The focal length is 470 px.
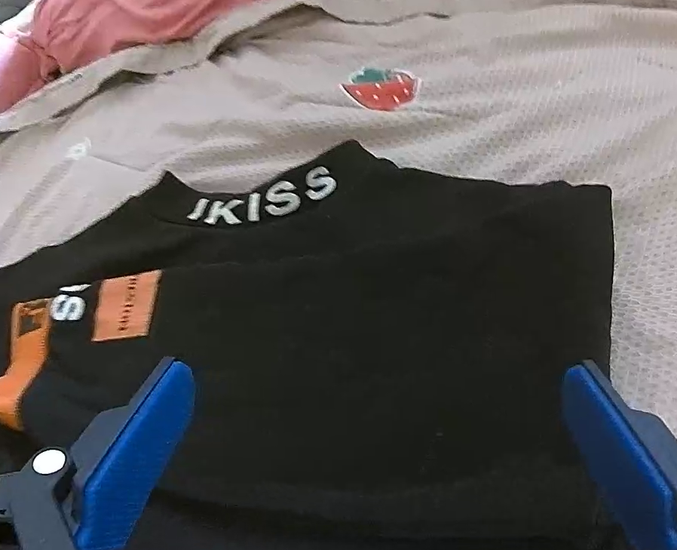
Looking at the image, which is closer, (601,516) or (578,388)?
(578,388)

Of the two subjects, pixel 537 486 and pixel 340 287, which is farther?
pixel 340 287

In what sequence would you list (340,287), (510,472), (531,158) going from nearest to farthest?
(510,472) < (340,287) < (531,158)

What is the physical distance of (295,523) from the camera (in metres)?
0.154

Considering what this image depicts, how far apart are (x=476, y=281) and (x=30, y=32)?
2.766ft

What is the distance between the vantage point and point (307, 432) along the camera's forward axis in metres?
0.178

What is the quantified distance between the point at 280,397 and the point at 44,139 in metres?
0.452

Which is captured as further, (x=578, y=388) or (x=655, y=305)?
(x=655, y=305)

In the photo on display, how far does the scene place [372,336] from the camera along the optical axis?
0.199m

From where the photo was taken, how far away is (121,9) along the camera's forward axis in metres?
0.442

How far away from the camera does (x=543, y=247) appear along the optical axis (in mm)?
196

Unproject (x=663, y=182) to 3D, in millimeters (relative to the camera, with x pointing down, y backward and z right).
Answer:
(-48, -206, 179)

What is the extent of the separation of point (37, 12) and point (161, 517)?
2.620ft

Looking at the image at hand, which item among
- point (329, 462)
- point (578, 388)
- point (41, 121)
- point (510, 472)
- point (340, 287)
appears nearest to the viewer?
point (578, 388)

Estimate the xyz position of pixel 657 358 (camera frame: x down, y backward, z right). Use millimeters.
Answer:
(39, -160, 133)

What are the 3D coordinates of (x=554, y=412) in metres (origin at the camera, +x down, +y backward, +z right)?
(0.053, -0.155, 0.080)

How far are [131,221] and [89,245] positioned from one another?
3.8cm

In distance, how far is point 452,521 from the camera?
0.143 metres

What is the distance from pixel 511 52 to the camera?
0.993 ft

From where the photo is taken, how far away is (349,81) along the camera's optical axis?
32.7 cm

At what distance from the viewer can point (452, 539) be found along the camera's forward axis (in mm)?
140

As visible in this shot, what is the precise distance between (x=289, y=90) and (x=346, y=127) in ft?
0.258
